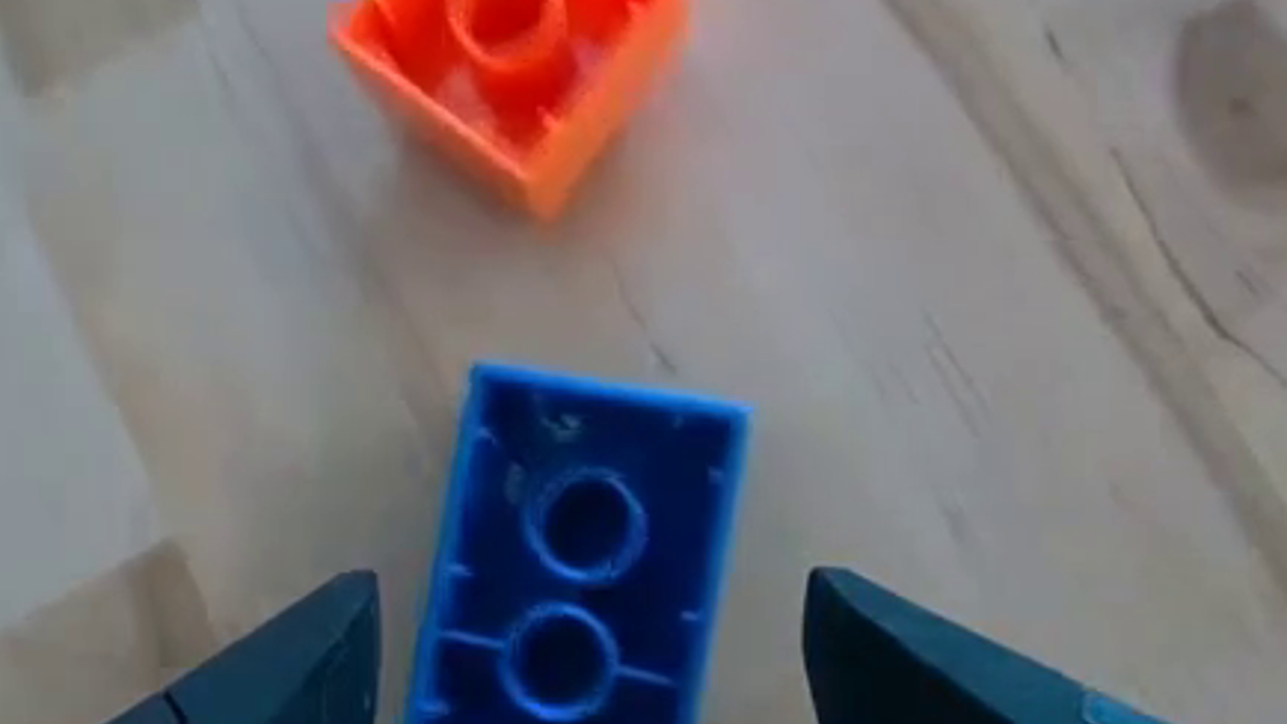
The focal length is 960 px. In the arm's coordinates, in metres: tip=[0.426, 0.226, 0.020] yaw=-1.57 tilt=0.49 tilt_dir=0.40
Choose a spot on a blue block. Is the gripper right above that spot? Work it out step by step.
Blue block: at (556, 695)
Going straight down, the gripper lands at: (605, 608)
Gap right in the image: about -0.006 m
Gap up in the image: about -0.010 m
Image right, in the arm's axes = (cos(yaw), sin(yaw)) = (cos(-1.57), sin(-1.57)) = (0.001, -1.000)
Image up, in the arm's axes = (-sin(yaw), cos(yaw)) = (1.000, 0.001)
Move = gap right * image right + gap up * image up = -0.006 * (0.001, -1.000) + (-0.010) * (1.000, 0.001) = (-0.010, 0.006) m
New position = tip + move = (0.426, 0.226) + (-0.010, 0.006) = (0.416, 0.232) m
Length of the move = sqrt((-0.010)^2 + 0.006^2) = 0.012 m
Lined up (within 0.02 m)? 0.012 < 0.02, so yes
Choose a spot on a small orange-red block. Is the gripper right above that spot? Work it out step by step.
Small orange-red block: at (508, 37)
Going straight down, the gripper lands at: (605, 608)
Gap right in the image: about -0.012 m
Gap up in the image: about 0.069 m
Image right, in the arm's axes = (cos(yaw), sin(yaw)) = (cos(-1.57), sin(-1.57)) = (0.001, -1.000)
Image up, in the arm's axes = (-sin(yaw), cos(yaw)) = (1.000, 0.001)
Move = gap right * image right + gap up * image up = -0.012 * (0.001, -1.000) + 0.069 * (1.000, 0.001) = (0.069, 0.012) m
New position = tip + move = (0.426, 0.226) + (0.069, 0.012) = (0.495, 0.238) m
Length of the move = sqrt(0.069^2 + 0.012^2) = 0.070 m
Lined up (within 0.02 m)? 0.070 >= 0.02, so no
